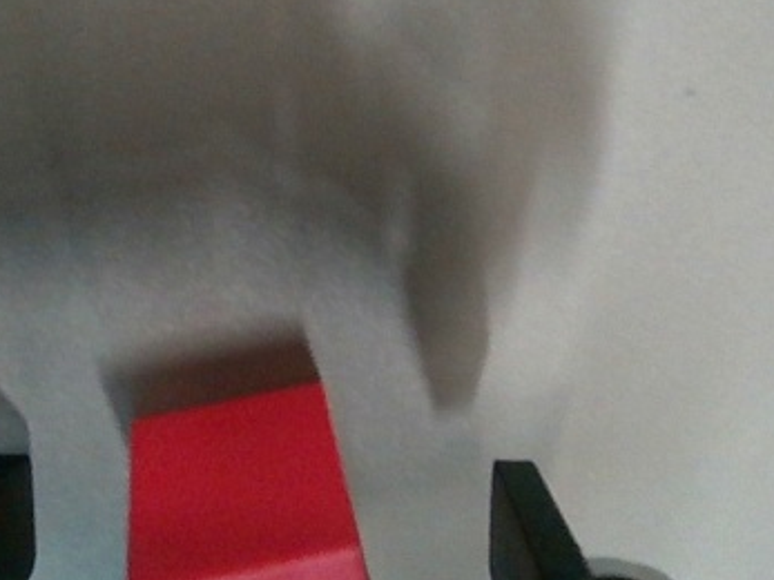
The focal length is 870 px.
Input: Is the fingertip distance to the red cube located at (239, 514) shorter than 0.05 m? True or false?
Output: True
